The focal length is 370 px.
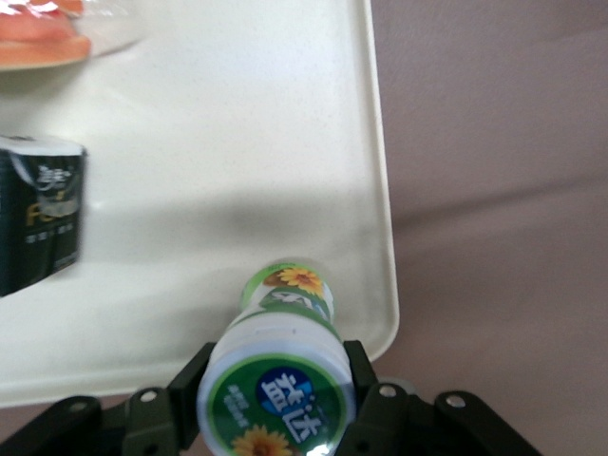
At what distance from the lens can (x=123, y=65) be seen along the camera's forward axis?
19.5 cm

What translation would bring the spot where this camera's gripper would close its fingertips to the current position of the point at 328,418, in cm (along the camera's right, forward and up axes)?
(1.6, -3.4, -1.0)

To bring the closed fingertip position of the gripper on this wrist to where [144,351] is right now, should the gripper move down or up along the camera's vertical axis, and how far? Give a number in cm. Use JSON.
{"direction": "down", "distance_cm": 2.8}

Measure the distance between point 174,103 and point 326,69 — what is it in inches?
3.34

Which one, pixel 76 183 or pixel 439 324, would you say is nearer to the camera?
pixel 76 183

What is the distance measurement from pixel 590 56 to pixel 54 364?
37.0cm

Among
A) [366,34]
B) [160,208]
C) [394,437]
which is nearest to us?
[394,437]

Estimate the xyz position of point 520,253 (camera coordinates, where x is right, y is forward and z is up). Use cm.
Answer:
(12.8, 22.0, -1.5)

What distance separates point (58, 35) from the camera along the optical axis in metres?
0.175

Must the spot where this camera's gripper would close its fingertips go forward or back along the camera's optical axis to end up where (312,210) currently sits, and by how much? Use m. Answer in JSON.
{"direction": "forward", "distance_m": 0.058}

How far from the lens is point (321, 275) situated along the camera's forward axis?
22.2 cm

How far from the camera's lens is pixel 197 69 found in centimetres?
19.6

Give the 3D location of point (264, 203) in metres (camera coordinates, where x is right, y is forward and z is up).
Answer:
(-0.025, 0.213, 0.014)

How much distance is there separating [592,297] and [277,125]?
21.9 cm

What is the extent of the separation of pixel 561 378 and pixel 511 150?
0.516ft

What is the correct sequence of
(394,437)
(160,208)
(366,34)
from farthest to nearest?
1. (160,208)
2. (366,34)
3. (394,437)

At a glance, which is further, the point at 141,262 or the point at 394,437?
the point at 141,262

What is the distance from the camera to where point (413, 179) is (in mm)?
210

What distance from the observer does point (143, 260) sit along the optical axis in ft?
0.731

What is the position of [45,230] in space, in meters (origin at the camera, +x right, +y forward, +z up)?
(-0.134, 0.185, -0.001)

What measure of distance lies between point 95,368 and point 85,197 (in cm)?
11.6

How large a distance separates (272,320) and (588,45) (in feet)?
0.705

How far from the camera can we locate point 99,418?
0.098m

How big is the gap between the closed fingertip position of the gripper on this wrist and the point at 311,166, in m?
0.103

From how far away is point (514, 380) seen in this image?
9.49 inches

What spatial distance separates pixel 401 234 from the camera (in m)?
0.218

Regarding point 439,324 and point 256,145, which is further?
point 439,324
